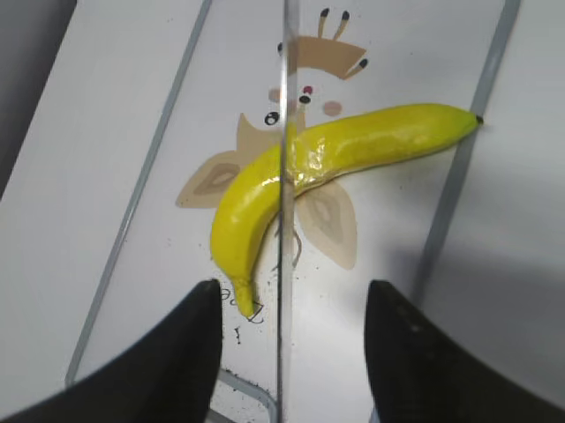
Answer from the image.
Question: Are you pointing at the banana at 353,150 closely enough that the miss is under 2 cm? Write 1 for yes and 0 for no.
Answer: 0

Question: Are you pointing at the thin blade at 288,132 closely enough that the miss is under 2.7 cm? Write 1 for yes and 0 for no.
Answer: 1

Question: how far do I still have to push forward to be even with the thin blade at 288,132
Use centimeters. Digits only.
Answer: 18

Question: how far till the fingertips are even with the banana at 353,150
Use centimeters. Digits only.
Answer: 14

